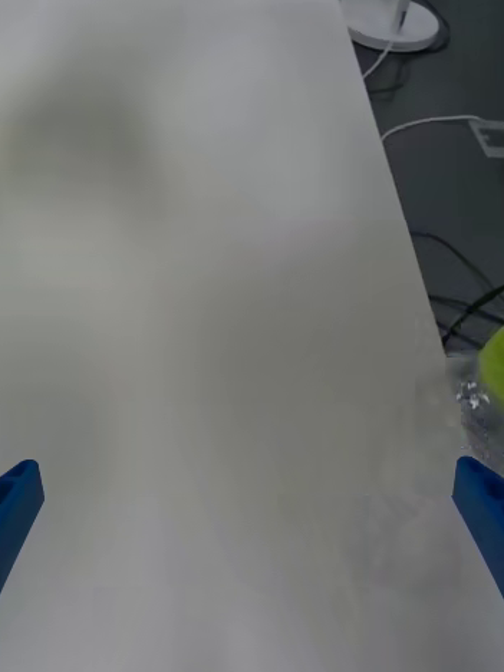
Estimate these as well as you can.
Of the two, the point at (247, 359) and the point at (191, 65), which one is farther back? Tell me briefly. -> The point at (191, 65), by depth.
need distance the point at (247, 359) to the point at (148, 264)
Use mm. No need to be exact. Tell me briefly. -> Just about 125 mm.
Is it the case that the point at (148, 264) lies farther from the camera than the point at (481, 92)? -> No
Range to the point at (194, 573) (mm)? No need to be exact. Tell me briefly. -> Somewhere near 336 mm.
Is the separation between the point at (330, 450) and the camera under 600 mm? -> Yes
The point at (438, 600) is how far from the camera (mm)? No need to be exact. Answer in a sentence. -> I'd say 337 mm.
